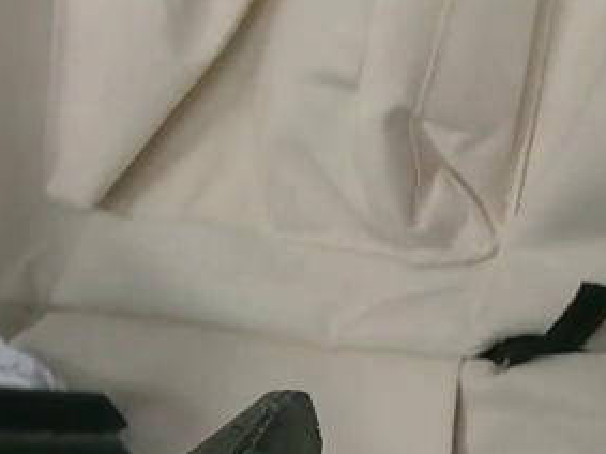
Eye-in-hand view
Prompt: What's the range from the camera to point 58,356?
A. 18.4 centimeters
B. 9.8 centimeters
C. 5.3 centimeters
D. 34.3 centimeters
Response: D

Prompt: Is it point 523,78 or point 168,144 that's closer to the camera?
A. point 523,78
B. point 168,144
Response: A

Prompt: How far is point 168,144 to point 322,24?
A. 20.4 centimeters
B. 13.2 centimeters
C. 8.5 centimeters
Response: C

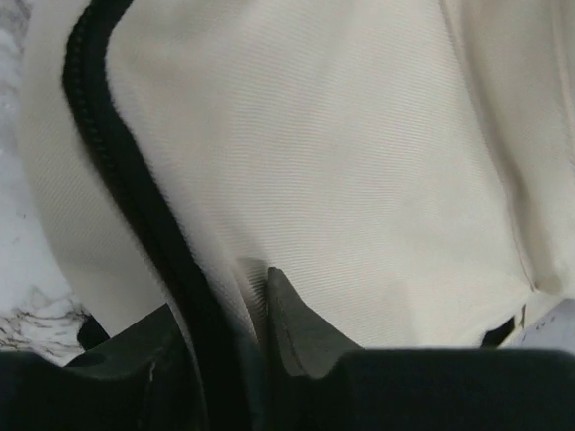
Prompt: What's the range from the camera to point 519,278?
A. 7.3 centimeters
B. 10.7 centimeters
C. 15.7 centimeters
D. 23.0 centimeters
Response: D

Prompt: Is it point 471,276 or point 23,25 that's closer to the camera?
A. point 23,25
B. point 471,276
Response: A

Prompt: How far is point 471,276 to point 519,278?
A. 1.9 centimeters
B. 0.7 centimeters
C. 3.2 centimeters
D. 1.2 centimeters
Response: C

